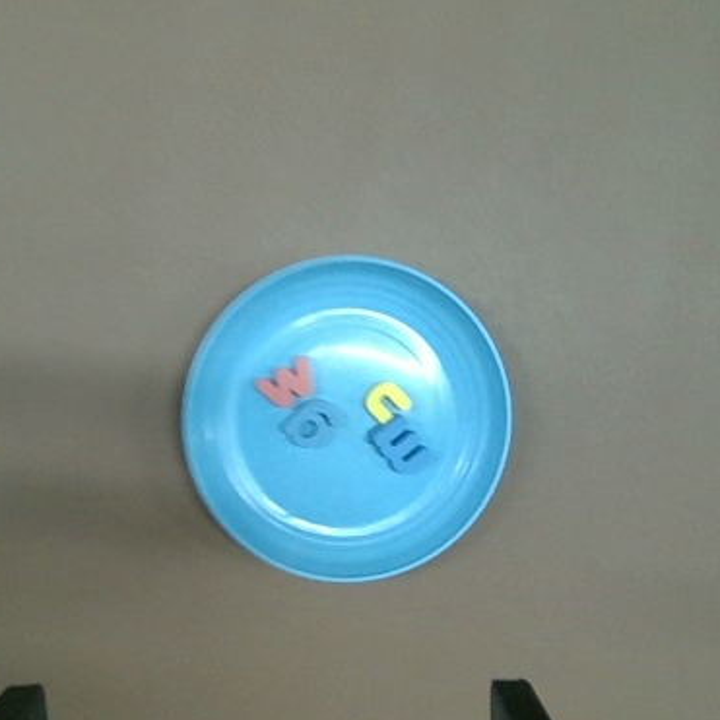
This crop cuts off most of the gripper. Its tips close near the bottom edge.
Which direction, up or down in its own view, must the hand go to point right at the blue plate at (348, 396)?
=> Needs to go up.
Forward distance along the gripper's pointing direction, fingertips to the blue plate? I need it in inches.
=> Roughly 12.3 inches ahead of the tips.
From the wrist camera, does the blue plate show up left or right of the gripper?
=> Going by the photo, right.
